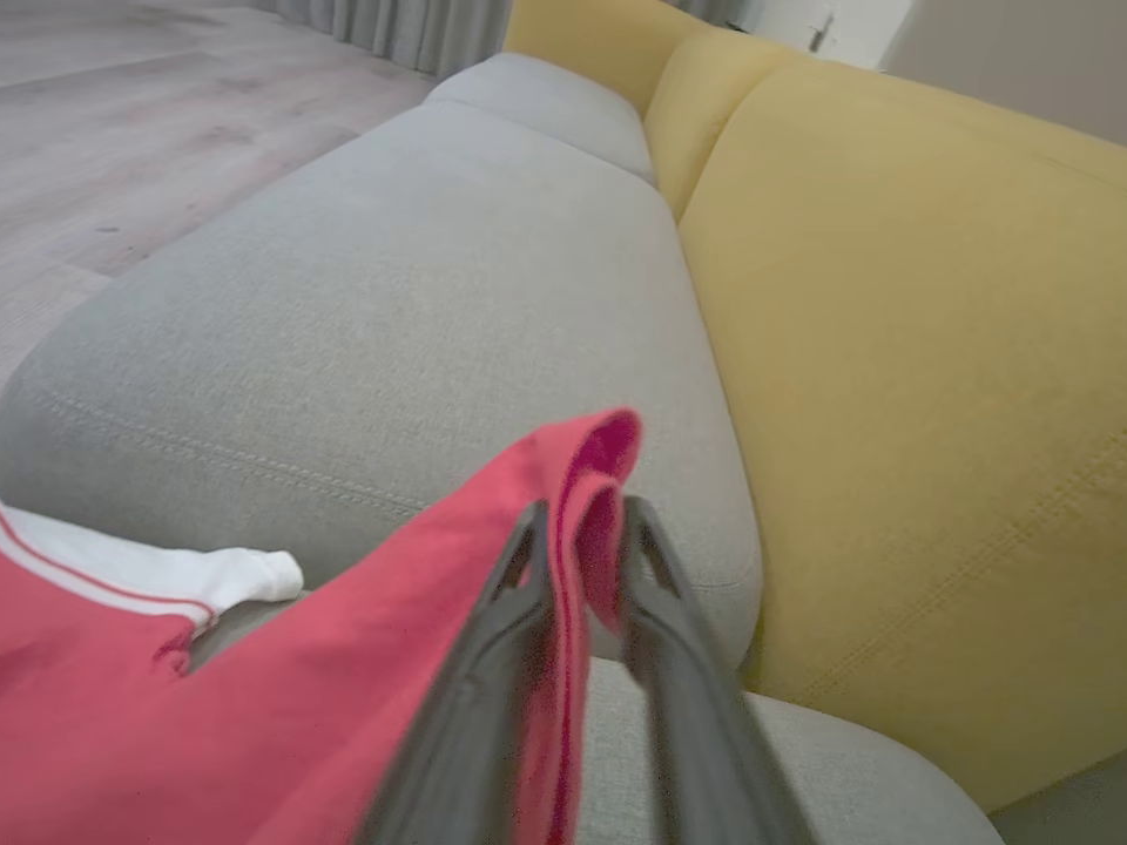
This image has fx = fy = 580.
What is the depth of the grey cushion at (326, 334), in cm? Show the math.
Real size: about 52.7 cm
Endpoints: (96, 296), (724, 402)
Apparent size = sqrt((724 - 96)^2 + (402 - 296)^2) = 637 px
Distance from the camera = focal length * real size / apparent size = 580 * 52.7 / 637 = 48.0 cm
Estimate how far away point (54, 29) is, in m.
1.639
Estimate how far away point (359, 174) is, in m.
0.667
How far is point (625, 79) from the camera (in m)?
2.089
